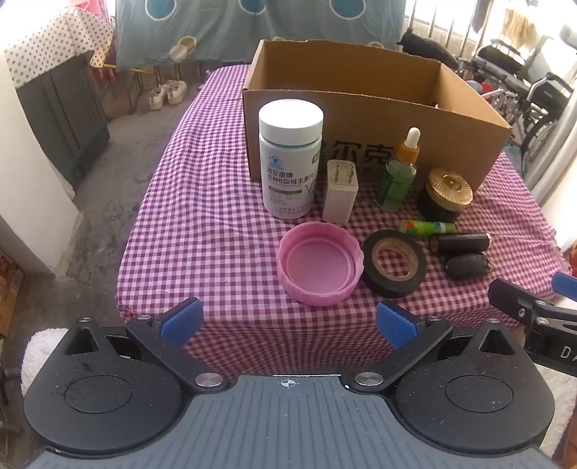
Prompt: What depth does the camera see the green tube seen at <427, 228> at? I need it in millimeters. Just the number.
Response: 247

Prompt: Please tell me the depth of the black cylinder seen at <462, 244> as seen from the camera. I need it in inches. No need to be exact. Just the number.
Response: 9

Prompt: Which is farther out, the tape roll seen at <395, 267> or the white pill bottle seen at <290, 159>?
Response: tape roll

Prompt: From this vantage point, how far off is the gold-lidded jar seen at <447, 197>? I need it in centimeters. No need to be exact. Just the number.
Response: 24

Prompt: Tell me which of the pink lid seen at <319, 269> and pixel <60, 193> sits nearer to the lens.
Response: pink lid seen at <319, 269>

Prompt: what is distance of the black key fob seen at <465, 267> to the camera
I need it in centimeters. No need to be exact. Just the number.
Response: 22

